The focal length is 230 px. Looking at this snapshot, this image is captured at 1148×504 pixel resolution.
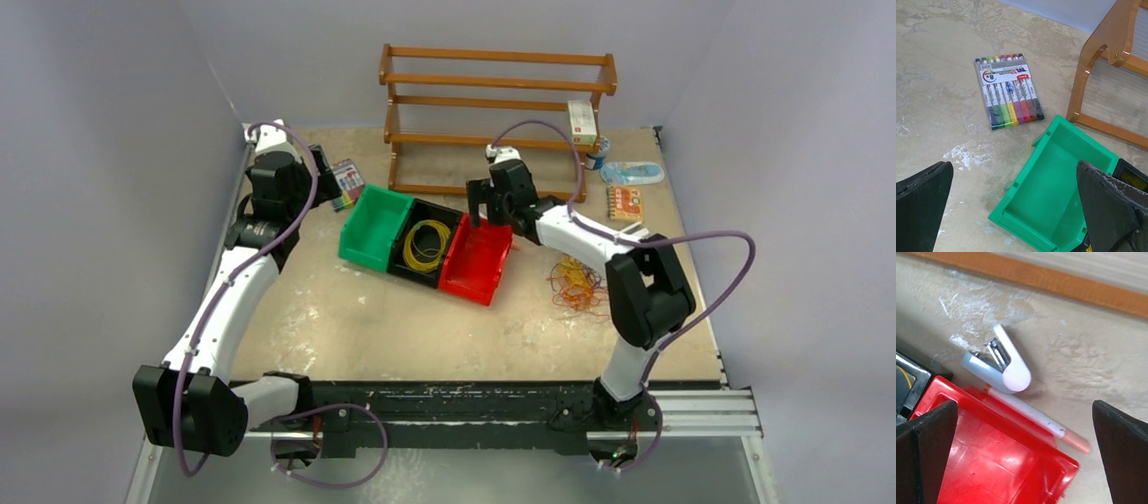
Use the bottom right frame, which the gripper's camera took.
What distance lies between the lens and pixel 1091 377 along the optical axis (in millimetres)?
230

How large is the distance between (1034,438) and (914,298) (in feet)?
0.632

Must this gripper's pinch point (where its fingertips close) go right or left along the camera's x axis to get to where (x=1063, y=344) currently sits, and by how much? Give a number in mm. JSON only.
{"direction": "right", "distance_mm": 40}

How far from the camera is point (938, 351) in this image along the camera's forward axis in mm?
239

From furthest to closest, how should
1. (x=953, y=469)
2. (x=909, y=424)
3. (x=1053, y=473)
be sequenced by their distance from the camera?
(x=953, y=469), (x=1053, y=473), (x=909, y=424)

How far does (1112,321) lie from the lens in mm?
227

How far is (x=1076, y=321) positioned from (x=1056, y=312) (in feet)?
0.072

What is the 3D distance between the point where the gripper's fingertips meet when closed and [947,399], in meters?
0.054

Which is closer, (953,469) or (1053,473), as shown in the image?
(1053,473)

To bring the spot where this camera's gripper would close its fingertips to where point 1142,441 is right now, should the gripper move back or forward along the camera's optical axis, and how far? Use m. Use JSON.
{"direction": "back", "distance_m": 0.065}

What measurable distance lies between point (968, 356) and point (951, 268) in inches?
3.75

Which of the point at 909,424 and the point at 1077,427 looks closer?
the point at 909,424

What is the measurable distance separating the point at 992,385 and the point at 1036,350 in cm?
5.9

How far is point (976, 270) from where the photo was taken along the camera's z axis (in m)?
0.212

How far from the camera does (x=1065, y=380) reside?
23.2 centimetres

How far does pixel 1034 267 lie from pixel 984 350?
9.1cm

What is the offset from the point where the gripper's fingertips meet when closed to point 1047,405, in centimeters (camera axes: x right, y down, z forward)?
(2.5, 1.0, 8.5)

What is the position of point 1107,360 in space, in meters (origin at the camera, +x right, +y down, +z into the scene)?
(0.087, -0.018, 0.228)

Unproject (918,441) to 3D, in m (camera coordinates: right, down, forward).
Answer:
(-0.044, 0.027, 0.096)

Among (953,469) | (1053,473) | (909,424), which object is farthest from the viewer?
(953,469)

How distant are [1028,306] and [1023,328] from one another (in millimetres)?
22

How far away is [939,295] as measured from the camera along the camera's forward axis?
237 millimetres

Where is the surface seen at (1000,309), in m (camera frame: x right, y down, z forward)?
(-0.022, -0.070, 0.233)

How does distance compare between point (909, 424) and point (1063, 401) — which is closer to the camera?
point (909, 424)

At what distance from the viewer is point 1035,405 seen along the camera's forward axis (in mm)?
235

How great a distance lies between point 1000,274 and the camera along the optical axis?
20.9cm

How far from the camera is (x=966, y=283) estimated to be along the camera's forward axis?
0.769 feet
